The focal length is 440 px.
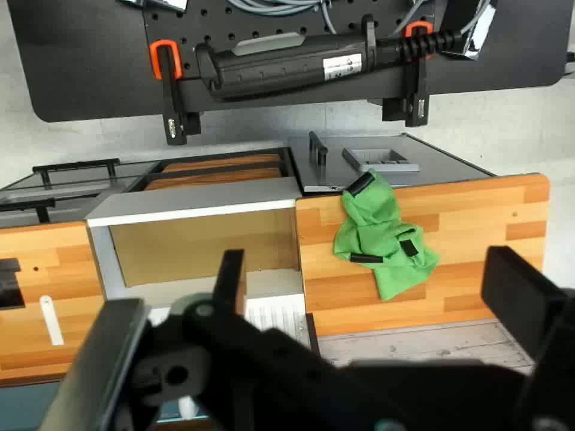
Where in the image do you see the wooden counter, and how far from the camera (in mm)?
(477, 222), 673 mm

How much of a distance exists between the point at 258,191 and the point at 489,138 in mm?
755

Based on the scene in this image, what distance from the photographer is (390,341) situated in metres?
0.718

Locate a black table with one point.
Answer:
(88, 71)

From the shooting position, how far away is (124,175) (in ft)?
3.367

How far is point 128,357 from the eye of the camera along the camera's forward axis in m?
0.095

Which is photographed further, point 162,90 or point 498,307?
point 162,90

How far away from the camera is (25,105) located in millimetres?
1135

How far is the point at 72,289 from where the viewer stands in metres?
0.725

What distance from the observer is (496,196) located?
25.97 inches

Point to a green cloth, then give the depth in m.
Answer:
(382,239), 0.634 m

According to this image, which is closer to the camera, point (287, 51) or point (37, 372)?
point (287, 51)

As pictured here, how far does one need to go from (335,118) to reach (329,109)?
28mm

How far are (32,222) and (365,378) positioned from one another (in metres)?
0.764

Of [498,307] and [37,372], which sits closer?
[498,307]

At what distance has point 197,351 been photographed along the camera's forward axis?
11.0 centimetres

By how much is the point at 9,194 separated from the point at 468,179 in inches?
35.98

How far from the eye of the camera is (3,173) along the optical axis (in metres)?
1.192

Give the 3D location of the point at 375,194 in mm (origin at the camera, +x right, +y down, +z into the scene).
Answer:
(129, -30, 642)

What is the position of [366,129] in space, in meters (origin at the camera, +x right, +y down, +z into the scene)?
(0.207, -0.228, 1.155)
